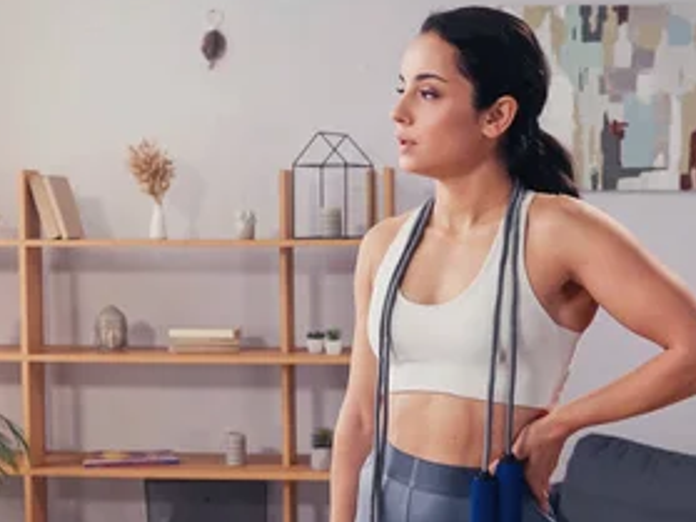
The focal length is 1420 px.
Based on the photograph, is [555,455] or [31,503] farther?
[31,503]

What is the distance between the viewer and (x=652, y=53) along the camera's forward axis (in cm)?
406

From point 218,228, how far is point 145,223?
8.8 inches

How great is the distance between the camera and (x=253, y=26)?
14.2ft

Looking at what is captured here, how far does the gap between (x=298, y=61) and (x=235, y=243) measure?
0.65 meters

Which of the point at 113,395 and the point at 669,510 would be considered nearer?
the point at 669,510

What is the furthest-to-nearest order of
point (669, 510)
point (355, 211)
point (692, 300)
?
point (355, 211)
point (669, 510)
point (692, 300)

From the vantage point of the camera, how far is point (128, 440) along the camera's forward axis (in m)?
4.45

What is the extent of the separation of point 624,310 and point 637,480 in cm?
229

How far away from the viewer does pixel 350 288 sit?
4273 mm

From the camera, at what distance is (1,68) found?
448 centimetres

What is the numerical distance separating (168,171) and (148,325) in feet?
1.73

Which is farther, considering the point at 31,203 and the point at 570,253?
the point at 31,203

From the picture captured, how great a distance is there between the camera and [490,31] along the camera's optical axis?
60.3 inches

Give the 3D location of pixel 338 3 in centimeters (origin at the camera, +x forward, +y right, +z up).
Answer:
(428, -3, 77)

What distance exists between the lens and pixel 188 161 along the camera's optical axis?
4378mm

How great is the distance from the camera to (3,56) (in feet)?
14.7

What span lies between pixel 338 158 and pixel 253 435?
896 millimetres

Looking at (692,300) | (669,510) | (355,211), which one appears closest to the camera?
(692,300)

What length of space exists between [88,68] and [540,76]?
3047 mm

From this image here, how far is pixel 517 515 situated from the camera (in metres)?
1.45

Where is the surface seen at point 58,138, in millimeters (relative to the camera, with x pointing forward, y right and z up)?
(4449, -891, 377)

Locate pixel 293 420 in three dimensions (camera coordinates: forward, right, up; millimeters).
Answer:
(4062, -156, -457)
